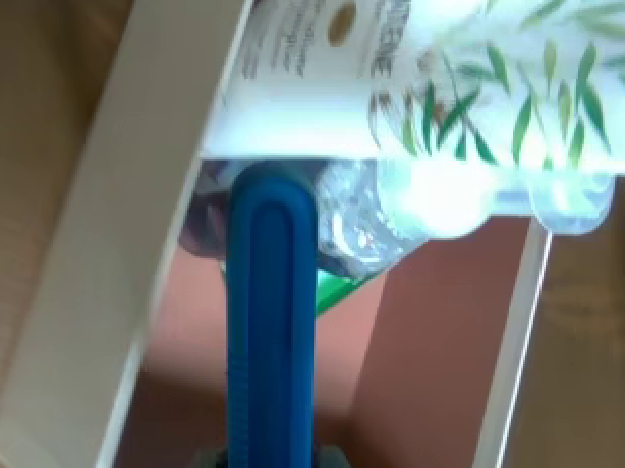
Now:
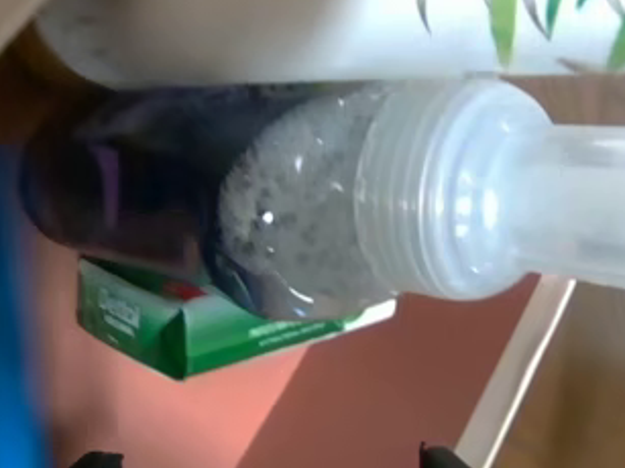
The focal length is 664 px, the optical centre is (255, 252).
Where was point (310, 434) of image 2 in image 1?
[408, 327]
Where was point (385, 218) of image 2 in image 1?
[401, 212]
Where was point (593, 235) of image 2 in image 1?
[510, 197]
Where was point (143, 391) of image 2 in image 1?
hidden
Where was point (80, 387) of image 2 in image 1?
hidden
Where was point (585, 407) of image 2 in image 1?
out of view
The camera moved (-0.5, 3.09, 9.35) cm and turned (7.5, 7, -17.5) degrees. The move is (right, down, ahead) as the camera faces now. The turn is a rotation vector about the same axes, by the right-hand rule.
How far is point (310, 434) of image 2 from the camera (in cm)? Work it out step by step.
Same point in image 1: (408, 327)
Lens distortion: small
Without the rotation = (408, 327) rotated by (-7.5, -7, 17.5) degrees = (286, 445)
Parallax in x = 286 − 310 = -24 px
Pixels from centre = 286 − 255 = 31 px
Depth = (focal length × move right − pixels from centre × move ahead) / parallax = (664 × (-0.5) − 31 × 9.35) / (-24) = (-332 − 289.85) / (-24) = -621.85 / (-24) = 25.9 cm
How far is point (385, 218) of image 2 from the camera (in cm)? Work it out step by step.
Same point in image 1: (401, 212)
Lens distortion: small
Without the rotation = (401, 212) rotated by (-7.5, -7, 17.5) degrees = (311, 331)
Parallax in y = 331 − 218 = 113 px
Pixels from centre = 331 − 252 = 79 px
Depth = (focal length × move down − pixels from centre × move ahead) / parallax = (664 × 3.09 − 79 × 9.35) / 113 = (2051.76 − 738.65) / 113 = 1313.11 / 113 = 11.6 cm
